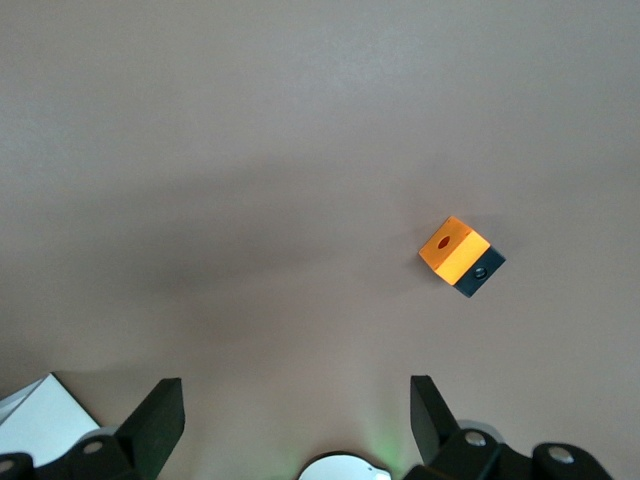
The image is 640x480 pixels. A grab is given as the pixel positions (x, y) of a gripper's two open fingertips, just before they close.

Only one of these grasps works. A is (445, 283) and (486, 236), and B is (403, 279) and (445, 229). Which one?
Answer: A

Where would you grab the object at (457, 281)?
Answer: [[437, 280], [489, 237]]

